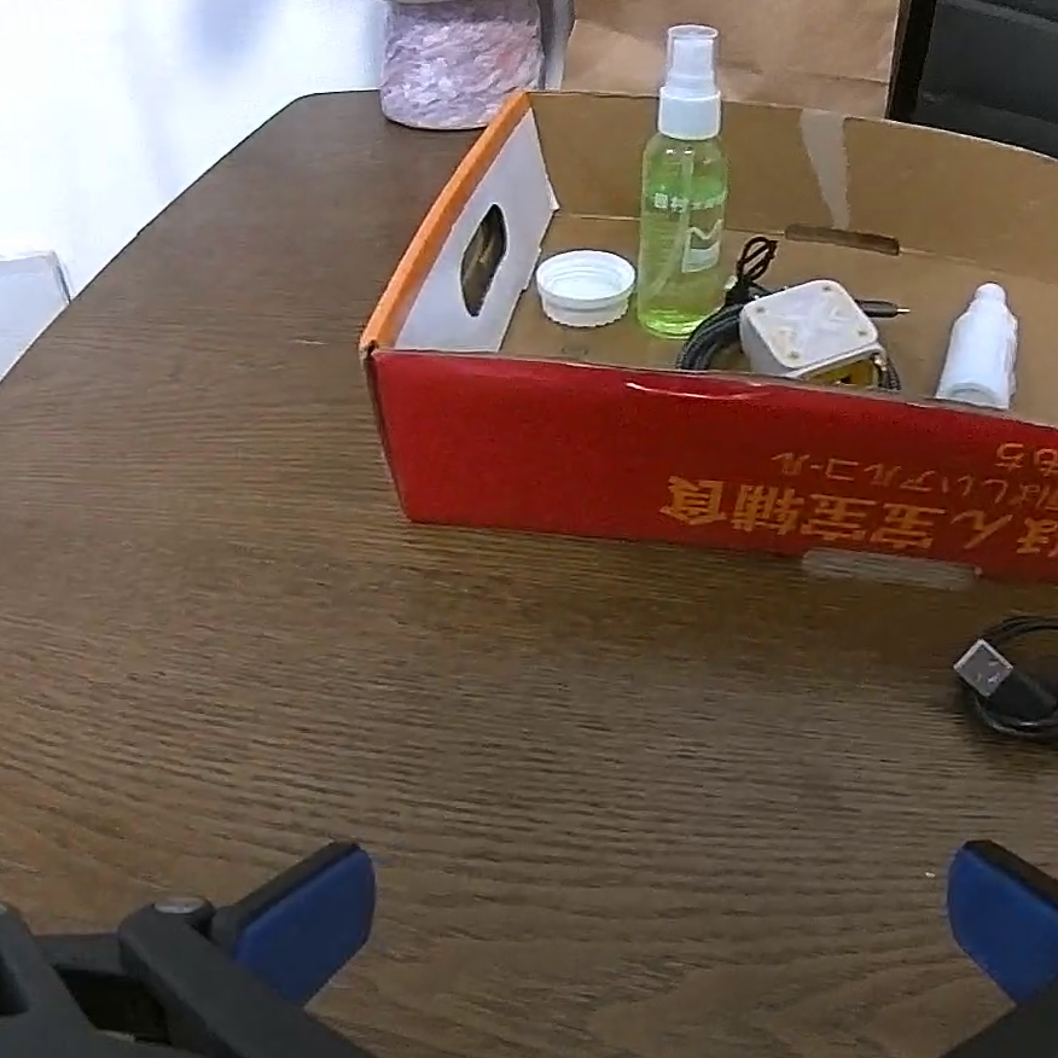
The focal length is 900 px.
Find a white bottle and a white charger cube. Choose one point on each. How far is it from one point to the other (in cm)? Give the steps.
White bottle: pixel (980, 368), depth: about 31.8 cm
White charger cube: pixel (812, 331), depth: about 30.7 cm
Gap in the image plane: about 6.8 cm
Depth gap = 31.8 - 30.7 = 1.1 cm
Total distance = sqrt(gap in the image plane^2 + depth gap^2) = sqrt(6.8^2 + 1.1^2) = 6.9 cm
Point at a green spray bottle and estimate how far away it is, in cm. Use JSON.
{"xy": [684, 167], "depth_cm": 29.8}
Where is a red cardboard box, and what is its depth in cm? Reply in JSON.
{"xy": [510, 418], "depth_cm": 24.7}
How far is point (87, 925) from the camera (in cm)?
19.9
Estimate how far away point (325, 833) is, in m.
0.223
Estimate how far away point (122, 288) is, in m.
0.384
